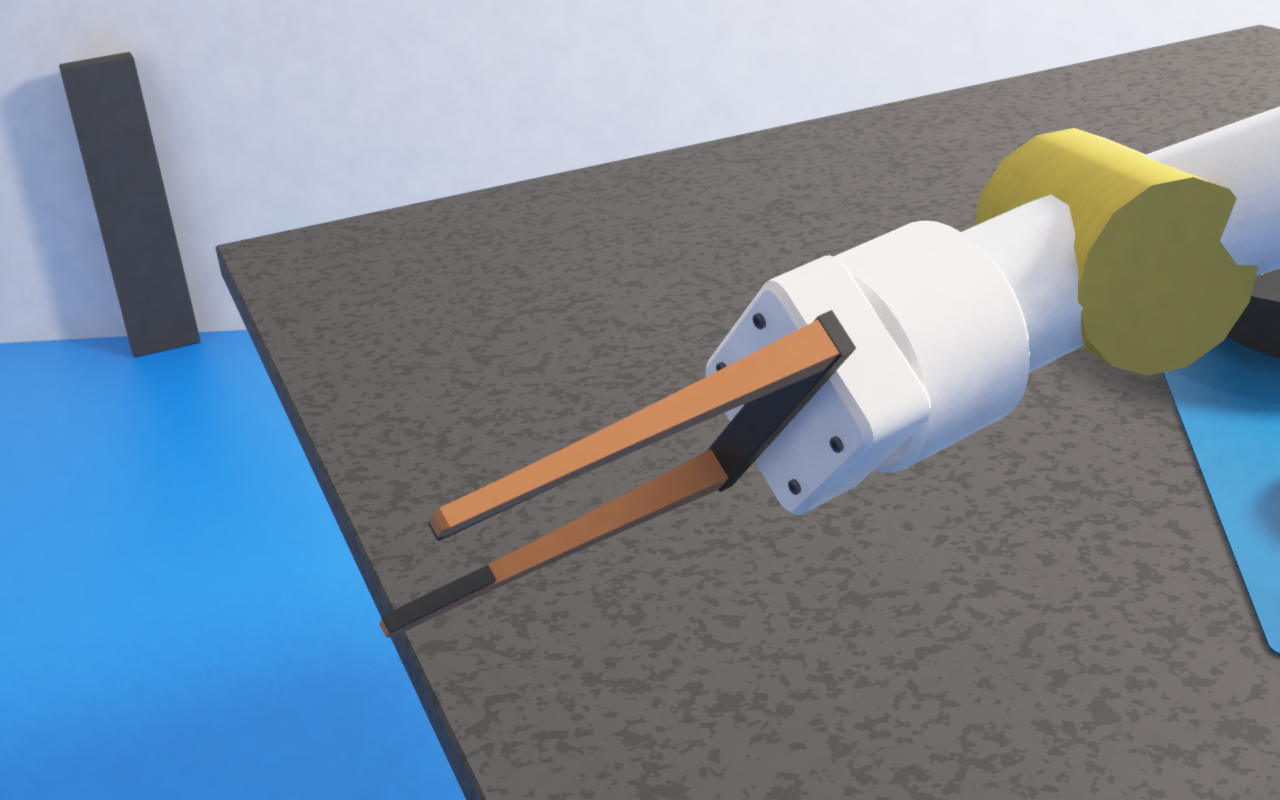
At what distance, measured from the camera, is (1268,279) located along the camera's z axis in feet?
3.449

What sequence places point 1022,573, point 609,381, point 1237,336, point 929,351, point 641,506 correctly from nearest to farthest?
point 929,351, point 641,506, point 1022,573, point 1237,336, point 609,381

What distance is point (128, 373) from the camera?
3.666 m

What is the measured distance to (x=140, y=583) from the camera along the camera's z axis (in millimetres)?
2770

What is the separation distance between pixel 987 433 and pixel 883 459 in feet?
1.363

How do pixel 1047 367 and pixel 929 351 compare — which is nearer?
pixel 929 351

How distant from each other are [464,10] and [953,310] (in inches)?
121.79

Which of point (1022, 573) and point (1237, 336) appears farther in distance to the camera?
point (1237, 336)

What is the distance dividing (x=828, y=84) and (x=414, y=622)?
3041 mm

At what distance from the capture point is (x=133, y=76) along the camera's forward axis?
11.612ft

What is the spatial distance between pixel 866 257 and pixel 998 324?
44 mm

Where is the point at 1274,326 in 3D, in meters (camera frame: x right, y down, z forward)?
(0.352, -0.041, 0.932)

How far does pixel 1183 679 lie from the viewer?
685 millimetres

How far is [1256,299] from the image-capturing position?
924 millimetres

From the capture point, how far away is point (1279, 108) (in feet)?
1.795

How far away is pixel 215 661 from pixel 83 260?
1.615m

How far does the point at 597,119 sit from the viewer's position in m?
3.514

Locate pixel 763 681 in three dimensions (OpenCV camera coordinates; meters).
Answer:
(0.053, 0.120, 0.718)

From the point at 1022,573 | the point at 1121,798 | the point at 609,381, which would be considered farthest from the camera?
the point at 609,381

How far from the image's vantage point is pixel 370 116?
3.582m

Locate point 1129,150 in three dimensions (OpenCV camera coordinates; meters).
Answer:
(0.163, -0.083, 0.561)

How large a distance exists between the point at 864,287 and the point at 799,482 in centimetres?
6.4
